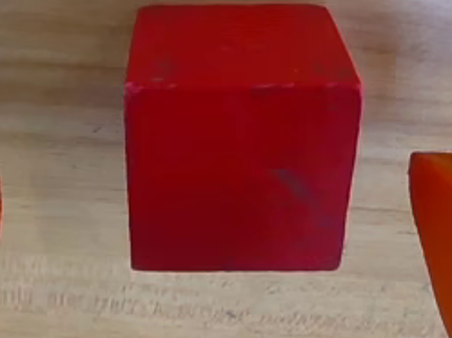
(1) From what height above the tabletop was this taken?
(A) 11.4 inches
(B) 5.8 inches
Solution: B
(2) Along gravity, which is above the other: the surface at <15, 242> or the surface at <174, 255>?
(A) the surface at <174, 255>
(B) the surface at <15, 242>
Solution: A
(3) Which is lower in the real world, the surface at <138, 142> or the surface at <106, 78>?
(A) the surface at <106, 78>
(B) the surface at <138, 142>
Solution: A
